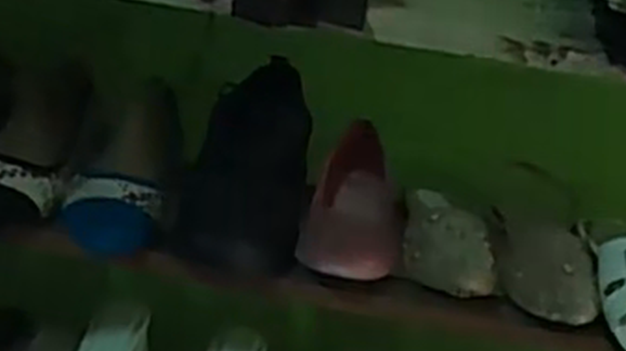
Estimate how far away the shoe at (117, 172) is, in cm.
89.6
